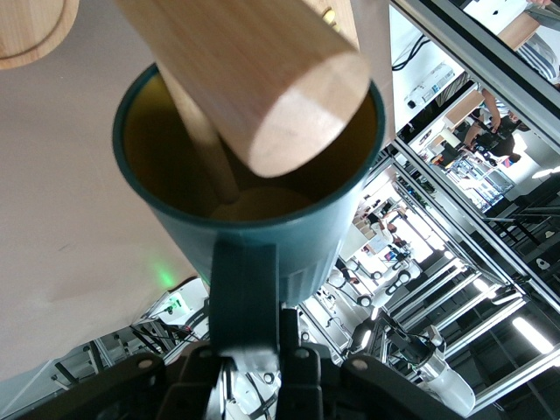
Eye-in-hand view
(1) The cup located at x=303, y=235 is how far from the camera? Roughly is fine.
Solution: That's 4 inches.
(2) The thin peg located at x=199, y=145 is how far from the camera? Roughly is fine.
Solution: That's 5 inches.
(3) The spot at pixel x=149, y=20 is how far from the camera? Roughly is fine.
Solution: That's 3 inches.
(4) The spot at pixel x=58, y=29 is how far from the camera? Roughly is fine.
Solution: That's 11 inches.
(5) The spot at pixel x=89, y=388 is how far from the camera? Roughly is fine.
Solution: That's 4 inches.
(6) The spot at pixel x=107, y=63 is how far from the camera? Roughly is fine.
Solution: That's 14 inches.
